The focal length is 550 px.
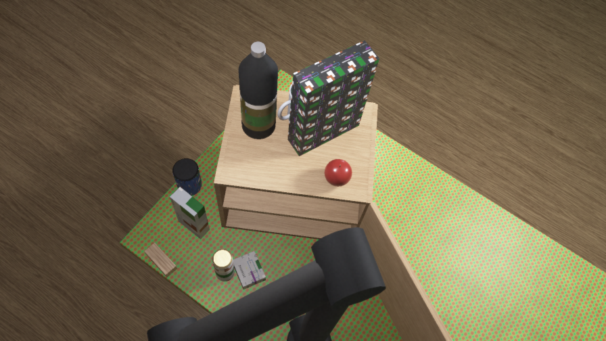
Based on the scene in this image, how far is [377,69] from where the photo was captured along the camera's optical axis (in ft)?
9.32

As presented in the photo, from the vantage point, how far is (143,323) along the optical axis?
2198 millimetres

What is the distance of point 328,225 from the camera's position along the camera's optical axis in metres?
1.63

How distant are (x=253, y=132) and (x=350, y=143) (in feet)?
0.82

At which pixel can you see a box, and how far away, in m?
(249, 270), 1.539 m

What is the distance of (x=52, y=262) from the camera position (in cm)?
228.3

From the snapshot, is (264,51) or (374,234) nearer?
(264,51)

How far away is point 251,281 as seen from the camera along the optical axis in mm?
1526

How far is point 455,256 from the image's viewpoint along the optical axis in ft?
5.35

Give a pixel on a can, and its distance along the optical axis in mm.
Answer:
[187,176], 1568 mm

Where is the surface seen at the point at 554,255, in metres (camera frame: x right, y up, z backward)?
(0.754, -0.254, -1.655)

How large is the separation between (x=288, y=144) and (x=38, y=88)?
69.88 inches

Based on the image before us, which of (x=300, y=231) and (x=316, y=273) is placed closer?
(x=316, y=273)

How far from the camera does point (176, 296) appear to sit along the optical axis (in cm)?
225.6

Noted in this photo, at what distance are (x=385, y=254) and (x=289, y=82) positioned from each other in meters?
0.75

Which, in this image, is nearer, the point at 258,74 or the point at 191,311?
the point at 258,74

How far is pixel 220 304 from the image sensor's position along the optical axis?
4.995 feet

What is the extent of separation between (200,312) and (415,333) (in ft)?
3.63

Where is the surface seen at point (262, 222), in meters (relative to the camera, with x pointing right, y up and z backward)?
(-0.120, -0.152, -1.625)
